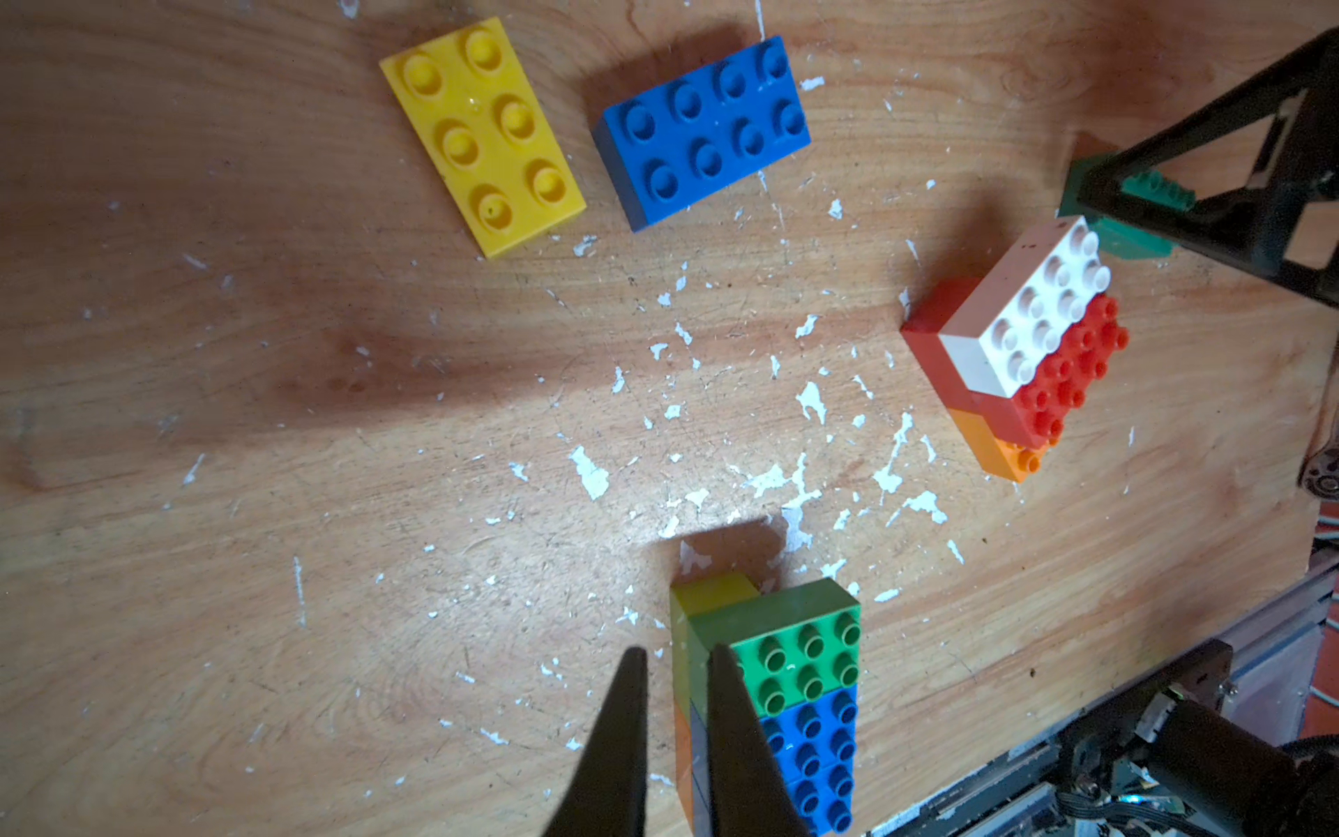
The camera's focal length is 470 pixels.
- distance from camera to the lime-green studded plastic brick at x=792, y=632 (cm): 17
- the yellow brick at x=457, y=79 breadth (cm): 3
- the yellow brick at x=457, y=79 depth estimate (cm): 12
